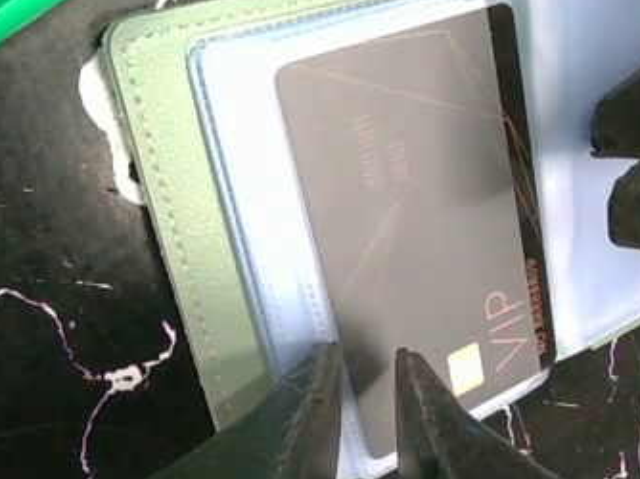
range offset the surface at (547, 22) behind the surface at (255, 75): 26 mm.
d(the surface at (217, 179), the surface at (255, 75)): 19 mm.
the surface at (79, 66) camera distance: 127 mm.
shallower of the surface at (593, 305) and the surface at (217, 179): The surface at (217, 179).
